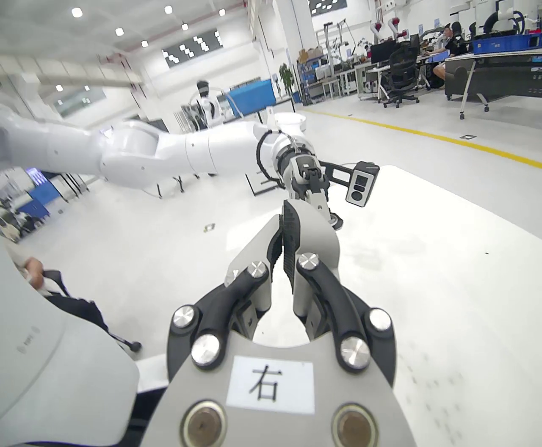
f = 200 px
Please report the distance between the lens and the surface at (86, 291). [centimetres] In camera coordinates, the surface at (86, 291) has a depth of 212.6 cm.
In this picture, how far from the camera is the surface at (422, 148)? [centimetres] The depth of the surface at (422, 148) is 222.2 cm.
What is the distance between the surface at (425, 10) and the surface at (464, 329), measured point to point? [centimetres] The Euclidean distance from the surface at (425, 10) to the surface at (464, 329) measures 734.8 cm.
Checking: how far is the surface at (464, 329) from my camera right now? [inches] Along the camera's viewing axis, the surface at (464, 329) is 9.8 in out.
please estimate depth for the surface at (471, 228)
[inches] The surface at (471, 228) sits 14.3 in from the camera.
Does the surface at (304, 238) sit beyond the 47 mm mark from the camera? Yes
